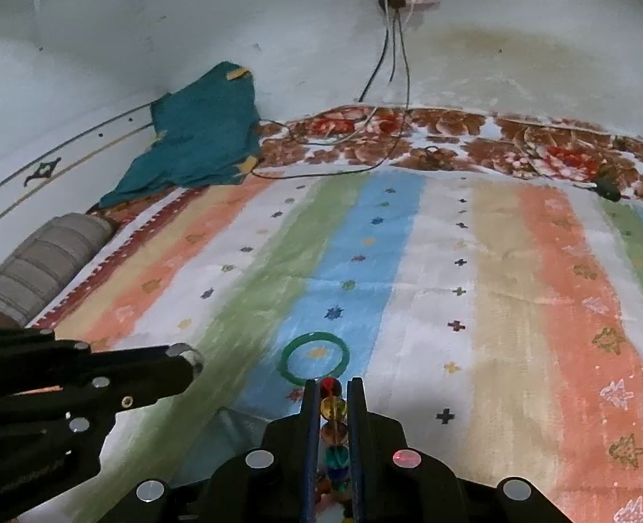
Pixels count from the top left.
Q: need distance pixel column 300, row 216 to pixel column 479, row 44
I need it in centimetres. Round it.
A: 73cm
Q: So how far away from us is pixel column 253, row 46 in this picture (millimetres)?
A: 1025mm
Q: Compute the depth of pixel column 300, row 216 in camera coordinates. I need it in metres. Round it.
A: 0.63m
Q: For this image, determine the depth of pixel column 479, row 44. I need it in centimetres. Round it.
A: 79cm
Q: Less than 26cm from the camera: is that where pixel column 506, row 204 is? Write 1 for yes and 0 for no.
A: 0
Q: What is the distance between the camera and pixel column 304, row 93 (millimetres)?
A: 1068mm
